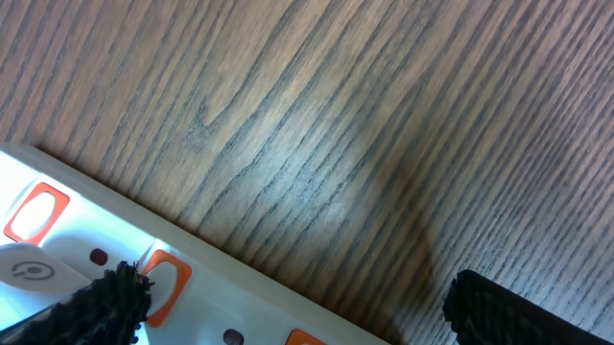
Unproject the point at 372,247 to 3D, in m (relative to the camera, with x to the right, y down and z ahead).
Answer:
(0.025, 0.028, 0.115)

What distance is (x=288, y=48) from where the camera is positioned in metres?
0.121

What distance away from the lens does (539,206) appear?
0.348ft

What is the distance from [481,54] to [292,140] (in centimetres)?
7.4

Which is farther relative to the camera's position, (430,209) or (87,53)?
(87,53)

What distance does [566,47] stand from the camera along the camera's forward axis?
104 millimetres

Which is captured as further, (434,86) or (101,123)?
(101,123)

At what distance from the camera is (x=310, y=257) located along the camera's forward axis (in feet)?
0.392

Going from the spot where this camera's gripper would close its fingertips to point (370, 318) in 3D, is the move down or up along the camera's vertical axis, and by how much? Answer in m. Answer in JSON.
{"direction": "down", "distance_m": 0.020}

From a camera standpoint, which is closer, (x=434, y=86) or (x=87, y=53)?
(x=434, y=86)

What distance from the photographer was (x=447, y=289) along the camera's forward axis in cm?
11.1

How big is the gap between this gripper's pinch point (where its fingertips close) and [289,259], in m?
0.027

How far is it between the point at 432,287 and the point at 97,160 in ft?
0.481

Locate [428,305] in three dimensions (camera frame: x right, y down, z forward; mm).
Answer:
(45, 49, 112)

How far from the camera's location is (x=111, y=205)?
117 millimetres

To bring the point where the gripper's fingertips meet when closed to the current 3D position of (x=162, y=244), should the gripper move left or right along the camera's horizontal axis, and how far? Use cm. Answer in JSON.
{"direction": "left", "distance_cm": 4.9}

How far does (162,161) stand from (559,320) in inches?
5.31

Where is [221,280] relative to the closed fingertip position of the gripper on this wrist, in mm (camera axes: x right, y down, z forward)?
(-28, 2, 11)

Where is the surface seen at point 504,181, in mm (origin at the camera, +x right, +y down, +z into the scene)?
(70, 4, 108)

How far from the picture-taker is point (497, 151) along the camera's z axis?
0.108 metres

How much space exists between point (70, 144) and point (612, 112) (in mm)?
209

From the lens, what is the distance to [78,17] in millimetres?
136

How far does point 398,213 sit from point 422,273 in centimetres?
2.3

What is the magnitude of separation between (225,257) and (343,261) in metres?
0.045

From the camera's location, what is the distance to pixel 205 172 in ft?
0.415
